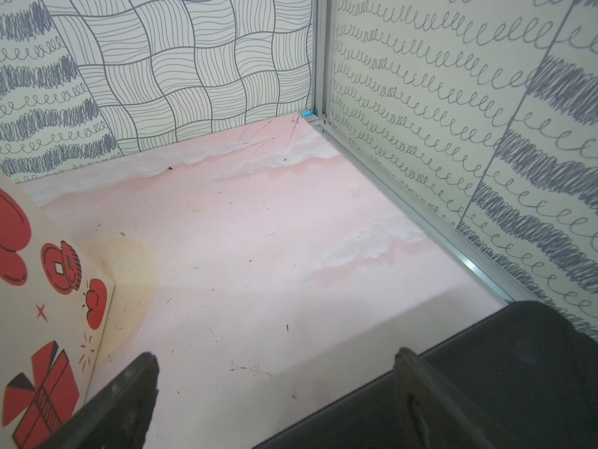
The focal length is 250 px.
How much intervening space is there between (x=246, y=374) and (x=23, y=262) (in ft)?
0.503

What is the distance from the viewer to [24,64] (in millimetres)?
302

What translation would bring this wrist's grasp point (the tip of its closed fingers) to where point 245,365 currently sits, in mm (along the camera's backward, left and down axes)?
(-91, 31, 50)

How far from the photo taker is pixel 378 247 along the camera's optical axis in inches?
10.31

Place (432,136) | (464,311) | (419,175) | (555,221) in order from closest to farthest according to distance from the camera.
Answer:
(464,311), (555,221), (432,136), (419,175)

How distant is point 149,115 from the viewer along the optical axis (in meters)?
0.407

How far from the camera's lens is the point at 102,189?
33.4 centimetres

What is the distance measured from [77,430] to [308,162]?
34.3 cm

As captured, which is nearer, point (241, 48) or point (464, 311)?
point (464, 311)

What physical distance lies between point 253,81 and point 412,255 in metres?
0.391

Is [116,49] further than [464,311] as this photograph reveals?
Yes

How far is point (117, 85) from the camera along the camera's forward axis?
363 millimetres

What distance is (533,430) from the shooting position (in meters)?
0.115

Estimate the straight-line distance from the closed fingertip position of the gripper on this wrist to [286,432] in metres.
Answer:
0.044

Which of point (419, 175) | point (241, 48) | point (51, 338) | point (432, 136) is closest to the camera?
point (51, 338)

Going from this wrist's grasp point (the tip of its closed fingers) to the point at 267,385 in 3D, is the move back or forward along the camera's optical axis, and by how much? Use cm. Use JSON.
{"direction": "forward", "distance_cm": 8.3}

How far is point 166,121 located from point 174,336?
370 millimetres

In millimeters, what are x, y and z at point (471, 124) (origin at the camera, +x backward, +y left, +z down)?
(-281, -178, -97)

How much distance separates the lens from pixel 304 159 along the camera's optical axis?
373 millimetres

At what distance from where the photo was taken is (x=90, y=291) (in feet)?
0.619

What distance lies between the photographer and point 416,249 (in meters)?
0.260

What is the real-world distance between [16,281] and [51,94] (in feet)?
1.225

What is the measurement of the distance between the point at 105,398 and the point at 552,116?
32.4 cm

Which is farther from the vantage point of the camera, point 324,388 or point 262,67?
point 262,67

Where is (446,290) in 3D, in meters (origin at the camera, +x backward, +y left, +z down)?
(-0.230, -0.124, 0.052)

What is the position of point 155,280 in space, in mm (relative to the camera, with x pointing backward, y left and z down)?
(-235, 143, 52)

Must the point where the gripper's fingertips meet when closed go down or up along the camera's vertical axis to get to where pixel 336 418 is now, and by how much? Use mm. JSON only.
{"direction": "down", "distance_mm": 31}
